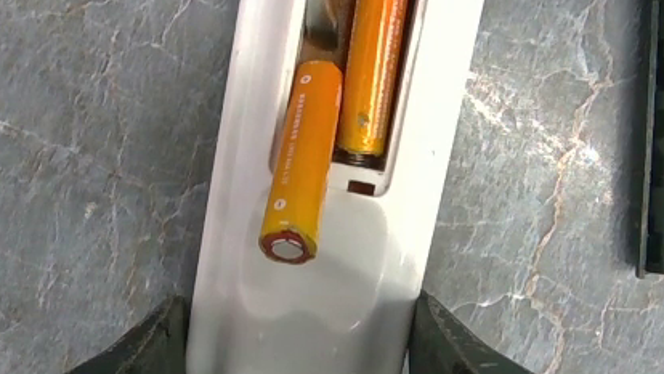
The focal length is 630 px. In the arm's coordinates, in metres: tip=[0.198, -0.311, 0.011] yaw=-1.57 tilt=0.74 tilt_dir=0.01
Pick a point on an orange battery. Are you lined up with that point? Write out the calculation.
Orange battery: pixel (291, 223)
Spot straight below the gripper: (299, 314)
Error right in the picture ≈ -0.001 m
Error up in the picture ≈ 0.026 m
Picture right, in the arm's axes = (cos(yaw), sin(yaw)) = (cos(-1.57), sin(-1.57)) = (0.001, -1.000)
Picture up, in the arm's axes = (-sin(yaw), cos(yaw)) = (1.000, 0.001)
Move = error right × picture right + error up × picture up = -0.001 × (0.001, -1.000) + 0.026 × (1.000, 0.001) = (0.026, 0.001) m
Goal = tip + move = (0.198, -0.311) + (0.026, 0.001) = (0.224, -0.310) m
Length of the move = √(0.026² + 0.001²) = 0.026 m
Lined up (within 0.02 m)? 0.026 ≥ 0.02, so no
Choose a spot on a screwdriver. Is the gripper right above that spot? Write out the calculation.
Screwdriver: pixel (319, 29)
Spot straight below the gripper: (299, 314)
Error right in the picture ≈ 0.004 m
Error up in the picture ≈ 0.062 m
Picture right, in the arm's axes = (cos(yaw), sin(yaw)) = (cos(-1.57), sin(-1.57)) = (0.001, -1.000)
Picture up, in the arm's axes = (-sin(yaw), cos(yaw)) = (1.000, 0.001)
Move = error right × picture right + error up × picture up = 0.004 × (0.001, -1.000) + 0.062 × (1.000, 0.001) = (0.062, -0.004) m
Goal = tip + move = (0.198, -0.311) + (0.062, -0.004) = (0.260, -0.315) m
Length of the move = √(0.062² + (-0.004)²) = 0.062 m
Lined up (within 0.02 m)? 0.062 ≥ 0.02, so no
